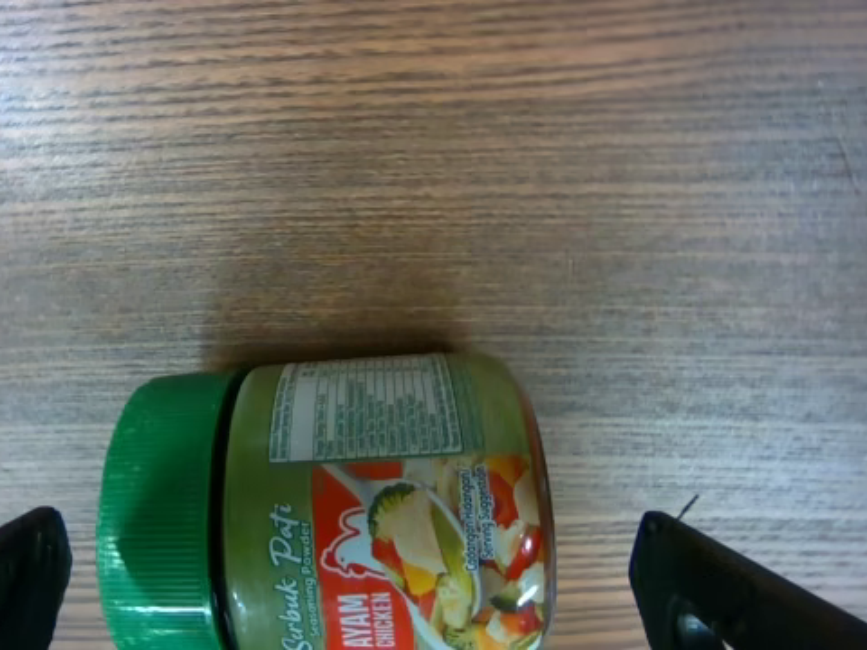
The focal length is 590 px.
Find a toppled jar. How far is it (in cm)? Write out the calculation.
Position in the image: (326, 511)
Edges: (102, 501), (550, 501)
Size in the image = 550 − 102 = 448 px
Actual size ≈ 8.1 cm
Distance from the camera = focal length × actual size / size in the image = 590 × 8.1 / 448 = 10.7 cm
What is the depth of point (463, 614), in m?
0.099
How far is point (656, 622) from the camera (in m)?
0.088
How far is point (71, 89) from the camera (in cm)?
13.8
